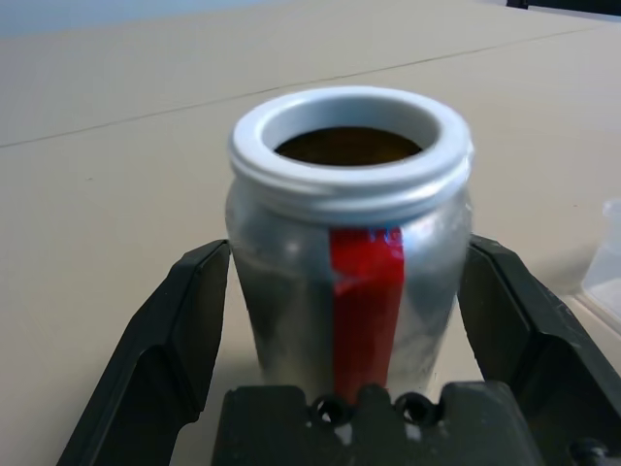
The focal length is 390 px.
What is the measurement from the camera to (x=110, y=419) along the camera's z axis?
0.204ft

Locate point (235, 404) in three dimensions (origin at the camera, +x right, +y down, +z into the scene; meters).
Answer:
(-0.013, 0.029, 0.063)

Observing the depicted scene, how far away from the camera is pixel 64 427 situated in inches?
5.92

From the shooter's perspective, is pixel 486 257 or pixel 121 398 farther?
pixel 486 257

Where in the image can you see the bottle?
(349,233)

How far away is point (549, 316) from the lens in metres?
0.078

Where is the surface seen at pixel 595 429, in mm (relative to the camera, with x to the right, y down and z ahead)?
(48, 34, 65)

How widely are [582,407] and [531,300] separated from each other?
0.022 metres

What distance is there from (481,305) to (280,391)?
6.1 cm

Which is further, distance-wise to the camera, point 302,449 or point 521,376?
point 521,376

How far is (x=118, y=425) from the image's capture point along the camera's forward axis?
0.209 ft

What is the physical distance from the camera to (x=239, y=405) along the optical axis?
63 millimetres

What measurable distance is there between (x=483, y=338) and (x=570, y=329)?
0.025 meters

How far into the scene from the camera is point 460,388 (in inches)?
2.49

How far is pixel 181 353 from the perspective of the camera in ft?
0.268

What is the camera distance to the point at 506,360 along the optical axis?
8.5 cm

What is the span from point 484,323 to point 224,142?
0.309 m

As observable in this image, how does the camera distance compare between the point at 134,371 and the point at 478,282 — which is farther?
the point at 478,282
